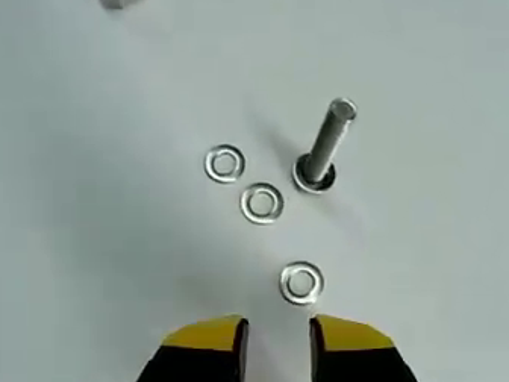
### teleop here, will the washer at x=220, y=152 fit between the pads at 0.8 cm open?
No

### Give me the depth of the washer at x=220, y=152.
The washer at x=220, y=152 appears at a camera distance of 15.3 cm.

